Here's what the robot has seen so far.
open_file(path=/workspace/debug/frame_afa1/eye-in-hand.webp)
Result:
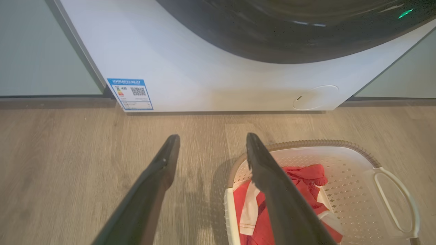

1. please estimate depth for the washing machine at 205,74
317 millimeters.
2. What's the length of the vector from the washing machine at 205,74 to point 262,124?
248 millimeters.
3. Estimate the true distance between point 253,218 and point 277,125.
274 millimeters.
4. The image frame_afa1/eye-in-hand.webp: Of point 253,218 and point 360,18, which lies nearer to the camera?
Point 360,18.
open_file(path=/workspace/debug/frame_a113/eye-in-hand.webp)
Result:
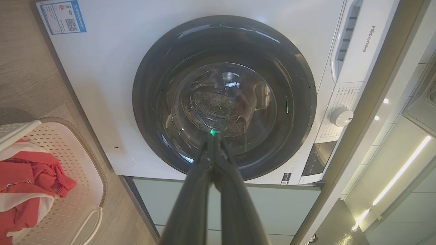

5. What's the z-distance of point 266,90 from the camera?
442 millimeters.
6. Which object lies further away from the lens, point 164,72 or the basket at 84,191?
The basket at 84,191.
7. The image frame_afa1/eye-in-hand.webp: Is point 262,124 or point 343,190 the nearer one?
Point 343,190.
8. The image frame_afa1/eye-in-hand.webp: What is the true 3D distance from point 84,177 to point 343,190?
547 millimeters.
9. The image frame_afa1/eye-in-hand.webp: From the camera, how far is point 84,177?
358 millimeters.
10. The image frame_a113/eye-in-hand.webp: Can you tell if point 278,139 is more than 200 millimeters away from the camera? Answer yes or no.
Yes.
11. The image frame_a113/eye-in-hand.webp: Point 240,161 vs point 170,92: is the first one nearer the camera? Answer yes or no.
No.
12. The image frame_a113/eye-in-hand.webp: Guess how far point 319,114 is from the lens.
455 millimeters.
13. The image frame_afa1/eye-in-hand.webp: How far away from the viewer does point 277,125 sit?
493 millimeters.
